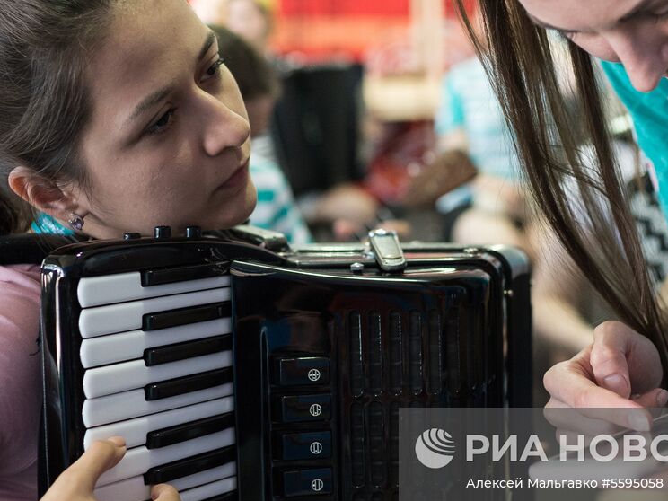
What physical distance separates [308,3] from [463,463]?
3628 mm

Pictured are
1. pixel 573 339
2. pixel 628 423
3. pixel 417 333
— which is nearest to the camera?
pixel 628 423

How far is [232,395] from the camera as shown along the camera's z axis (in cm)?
103

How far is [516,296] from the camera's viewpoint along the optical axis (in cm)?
108

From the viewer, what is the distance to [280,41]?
14.6 feet

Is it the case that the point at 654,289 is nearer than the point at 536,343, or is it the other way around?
the point at 654,289

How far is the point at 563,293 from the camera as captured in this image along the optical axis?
2170 millimetres

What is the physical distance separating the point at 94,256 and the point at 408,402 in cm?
33

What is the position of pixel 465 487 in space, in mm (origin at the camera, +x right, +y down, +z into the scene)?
(132, 236, 1032)

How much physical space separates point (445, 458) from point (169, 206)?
0.39m

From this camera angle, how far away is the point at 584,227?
3.79 ft

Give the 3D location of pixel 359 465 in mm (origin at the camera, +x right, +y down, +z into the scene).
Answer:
(26, 212, 1028)

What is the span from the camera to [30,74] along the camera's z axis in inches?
42.6

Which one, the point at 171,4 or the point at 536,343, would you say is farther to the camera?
the point at 536,343

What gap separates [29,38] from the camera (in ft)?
3.53

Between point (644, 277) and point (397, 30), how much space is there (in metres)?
3.44

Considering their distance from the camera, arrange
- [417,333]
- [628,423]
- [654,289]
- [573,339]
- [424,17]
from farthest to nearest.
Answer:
[424,17] → [573,339] → [654,289] → [417,333] → [628,423]

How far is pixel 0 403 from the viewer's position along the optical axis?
0.99 meters

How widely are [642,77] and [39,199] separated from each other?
675 millimetres

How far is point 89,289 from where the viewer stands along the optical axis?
3.06ft

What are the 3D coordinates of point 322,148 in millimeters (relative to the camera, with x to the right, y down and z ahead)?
(-39, -355, 3565)

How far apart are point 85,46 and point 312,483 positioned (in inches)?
19.8

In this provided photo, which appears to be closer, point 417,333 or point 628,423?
point 628,423
